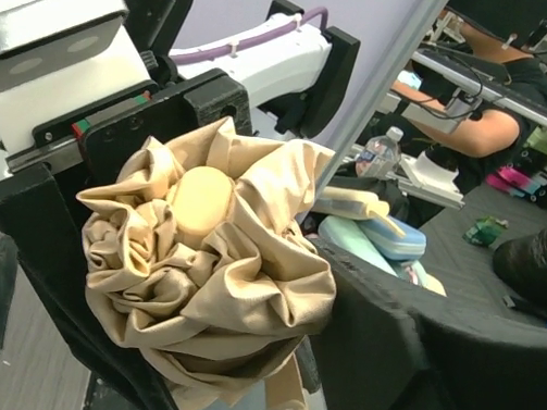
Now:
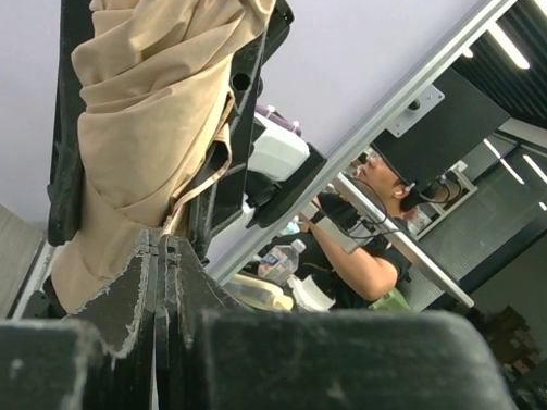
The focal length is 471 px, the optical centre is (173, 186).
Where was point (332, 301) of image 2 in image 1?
[454, 173]
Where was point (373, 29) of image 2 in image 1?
out of view
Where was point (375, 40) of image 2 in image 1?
out of view
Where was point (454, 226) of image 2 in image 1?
out of view
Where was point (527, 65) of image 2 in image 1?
out of view
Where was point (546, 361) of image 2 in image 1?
out of view
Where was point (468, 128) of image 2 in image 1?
out of view
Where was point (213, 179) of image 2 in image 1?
moved
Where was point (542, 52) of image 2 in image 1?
out of view
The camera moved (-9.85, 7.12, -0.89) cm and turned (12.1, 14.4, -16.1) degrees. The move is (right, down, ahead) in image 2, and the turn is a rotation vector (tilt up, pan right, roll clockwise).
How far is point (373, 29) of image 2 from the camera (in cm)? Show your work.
In image 1: out of view, so can't triangulate
Depth: about 73.0 cm
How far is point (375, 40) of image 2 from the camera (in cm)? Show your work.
In image 1: out of view, so can't triangulate
Depth: about 73.7 cm
